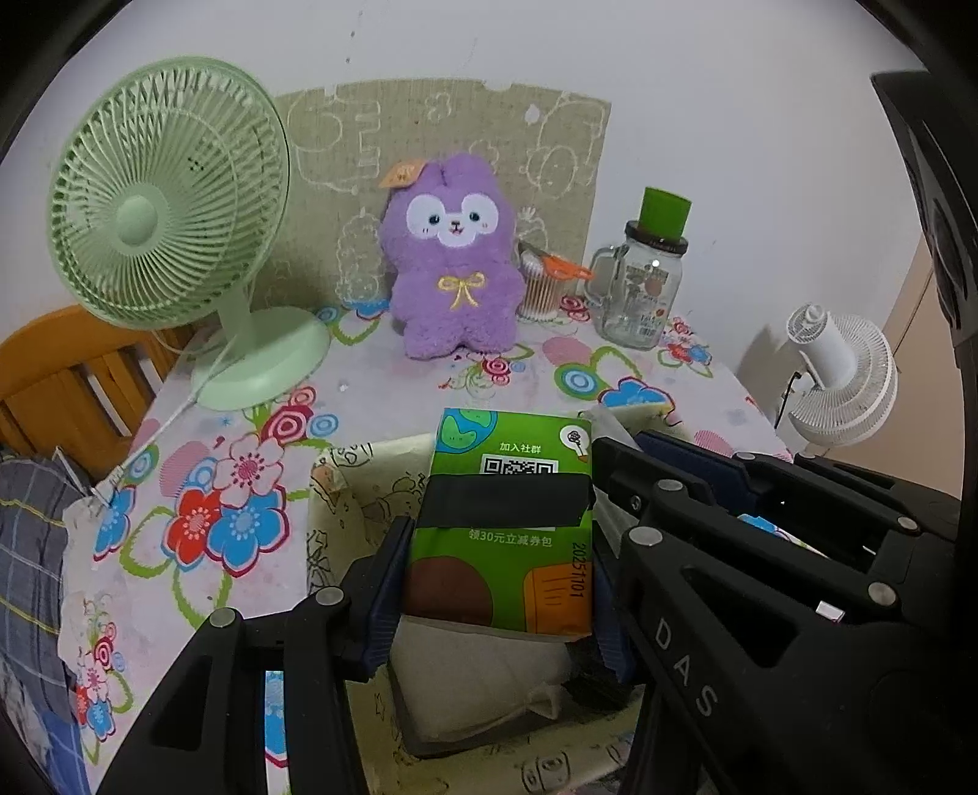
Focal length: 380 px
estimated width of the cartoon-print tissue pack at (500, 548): 2 in
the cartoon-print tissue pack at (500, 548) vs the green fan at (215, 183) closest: the cartoon-print tissue pack
